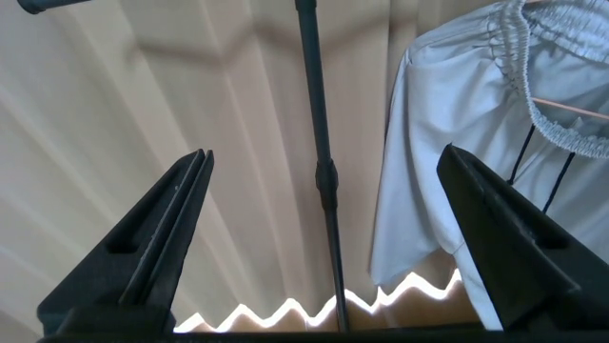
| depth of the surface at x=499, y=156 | 0.46 metres |
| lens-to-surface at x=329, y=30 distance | 0.47 metres |
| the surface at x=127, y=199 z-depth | 0.65 metres |
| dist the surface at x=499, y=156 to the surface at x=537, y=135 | 0.07 metres |
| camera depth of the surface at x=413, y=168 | 0.61 metres |
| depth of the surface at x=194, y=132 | 0.57 metres |
